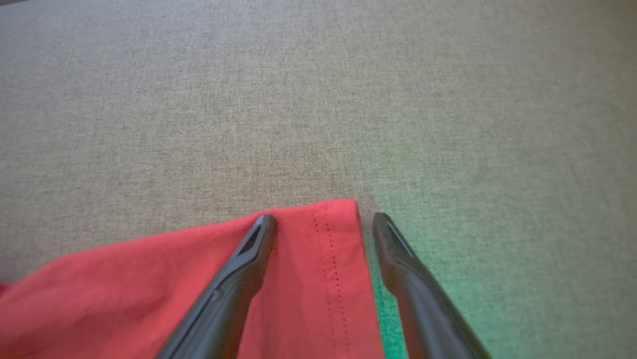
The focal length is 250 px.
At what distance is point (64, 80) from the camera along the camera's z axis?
0.482ft

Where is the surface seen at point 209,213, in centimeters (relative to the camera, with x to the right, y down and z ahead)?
(-5.1, 0.7, 11.5)

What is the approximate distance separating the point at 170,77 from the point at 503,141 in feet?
0.61

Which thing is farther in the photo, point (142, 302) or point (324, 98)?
point (324, 98)

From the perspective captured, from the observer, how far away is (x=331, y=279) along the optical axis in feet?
0.34

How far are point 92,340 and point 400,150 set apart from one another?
0.17 metres

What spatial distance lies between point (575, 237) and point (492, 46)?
0.11 m

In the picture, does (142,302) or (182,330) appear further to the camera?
(142,302)

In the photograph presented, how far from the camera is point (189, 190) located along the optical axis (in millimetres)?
119

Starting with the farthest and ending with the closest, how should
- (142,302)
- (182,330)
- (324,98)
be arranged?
(324,98)
(142,302)
(182,330)

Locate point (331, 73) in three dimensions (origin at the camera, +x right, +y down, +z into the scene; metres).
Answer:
(0.007, -0.071, 0.138)

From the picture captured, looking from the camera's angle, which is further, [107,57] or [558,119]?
[107,57]

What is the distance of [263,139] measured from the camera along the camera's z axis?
12.6 cm

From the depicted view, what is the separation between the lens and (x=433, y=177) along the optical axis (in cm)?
11.8

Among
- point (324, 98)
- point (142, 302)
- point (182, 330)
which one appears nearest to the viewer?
point (182, 330)

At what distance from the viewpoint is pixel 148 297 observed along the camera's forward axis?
0.10 m

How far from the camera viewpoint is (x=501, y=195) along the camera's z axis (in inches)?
4.48

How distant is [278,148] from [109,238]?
3.61 inches

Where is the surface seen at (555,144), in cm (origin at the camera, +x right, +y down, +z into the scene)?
(11.9, -2.7, 12.0)

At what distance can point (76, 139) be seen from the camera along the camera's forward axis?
0.13 metres

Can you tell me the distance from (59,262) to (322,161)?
0.431 ft

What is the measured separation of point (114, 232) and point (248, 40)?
0.13m

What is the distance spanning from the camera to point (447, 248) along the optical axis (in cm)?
10.8
